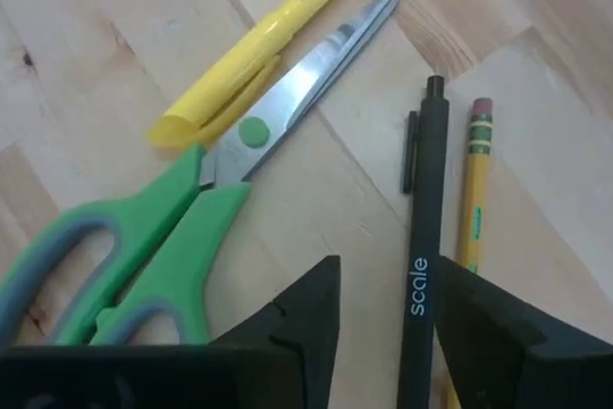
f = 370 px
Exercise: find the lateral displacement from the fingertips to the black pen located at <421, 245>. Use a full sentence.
The left-right offset of the black pen located at <421, 245> with respect to the end effector is 13 mm right.

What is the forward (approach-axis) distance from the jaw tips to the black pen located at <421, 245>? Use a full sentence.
Along the tool axis, the black pen located at <421, 245> sits beyond the tool tip by 15 mm.

